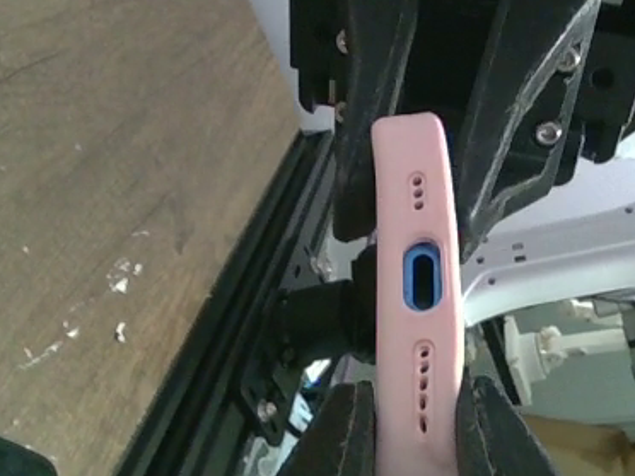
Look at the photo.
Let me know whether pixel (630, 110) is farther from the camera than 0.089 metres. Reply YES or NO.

YES

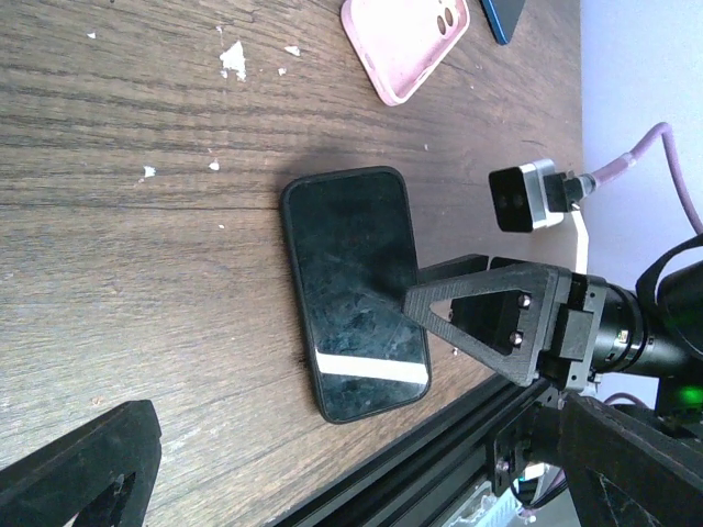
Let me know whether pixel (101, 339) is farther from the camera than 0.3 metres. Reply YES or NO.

NO

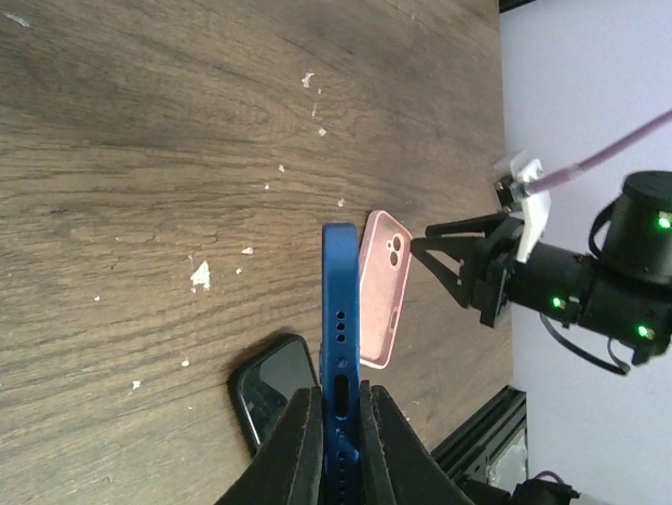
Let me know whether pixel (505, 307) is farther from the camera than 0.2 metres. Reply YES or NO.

YES

